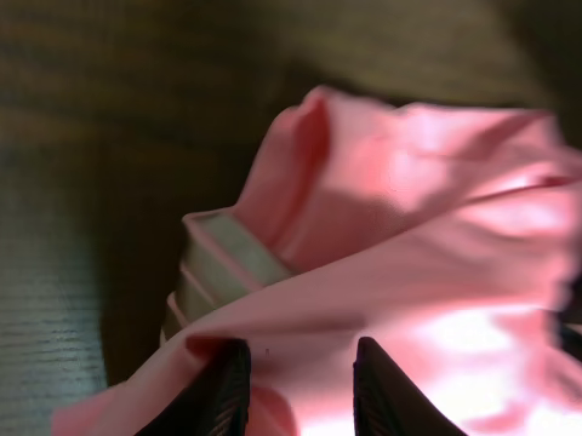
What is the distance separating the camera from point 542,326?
164 mm

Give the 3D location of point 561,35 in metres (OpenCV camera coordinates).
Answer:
(0.132, -0.089, 0.188)

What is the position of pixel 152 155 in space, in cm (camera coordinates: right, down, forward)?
(-4.9, -2.2, 13.8)

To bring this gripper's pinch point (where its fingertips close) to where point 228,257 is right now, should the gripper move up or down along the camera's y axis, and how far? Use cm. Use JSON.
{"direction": "up", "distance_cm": 2.0}

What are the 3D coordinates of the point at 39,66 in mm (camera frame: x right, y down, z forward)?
(-82, -49, 127)

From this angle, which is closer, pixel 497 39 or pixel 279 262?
pixel 279 262

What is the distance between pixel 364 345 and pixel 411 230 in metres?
0.08

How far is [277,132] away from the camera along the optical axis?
0.15 meters

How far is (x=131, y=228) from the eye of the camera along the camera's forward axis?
5.39 inches

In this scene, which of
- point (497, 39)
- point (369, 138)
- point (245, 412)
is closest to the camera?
point (245, 412)

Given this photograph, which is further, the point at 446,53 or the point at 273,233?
the point at 446,53

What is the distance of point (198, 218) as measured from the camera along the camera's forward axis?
0.14m

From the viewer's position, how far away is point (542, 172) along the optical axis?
0.567ft

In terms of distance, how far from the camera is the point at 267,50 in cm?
14.8

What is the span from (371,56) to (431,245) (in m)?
0.08

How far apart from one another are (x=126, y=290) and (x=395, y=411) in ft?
0.35

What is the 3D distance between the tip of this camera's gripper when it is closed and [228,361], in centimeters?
2.1

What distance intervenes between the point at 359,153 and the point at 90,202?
0.322 ft

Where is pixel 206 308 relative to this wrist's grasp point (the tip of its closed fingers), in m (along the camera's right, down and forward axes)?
(-0.029, -0.003, 0.040)

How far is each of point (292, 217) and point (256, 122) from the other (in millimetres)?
38

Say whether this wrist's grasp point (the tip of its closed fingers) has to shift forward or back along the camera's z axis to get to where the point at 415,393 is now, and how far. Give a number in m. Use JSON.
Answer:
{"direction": "back", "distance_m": 0.029}

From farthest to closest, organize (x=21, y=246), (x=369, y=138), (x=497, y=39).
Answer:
(x=497, y=39)
(x=369, y=138)
(x=21, y=246)

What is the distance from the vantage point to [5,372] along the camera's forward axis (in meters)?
0.13

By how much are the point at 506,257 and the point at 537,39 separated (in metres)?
0.11

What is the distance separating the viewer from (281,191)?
14.6 centimetres

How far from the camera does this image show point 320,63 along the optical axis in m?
0.15

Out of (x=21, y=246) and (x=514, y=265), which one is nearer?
(x=21, y=246)
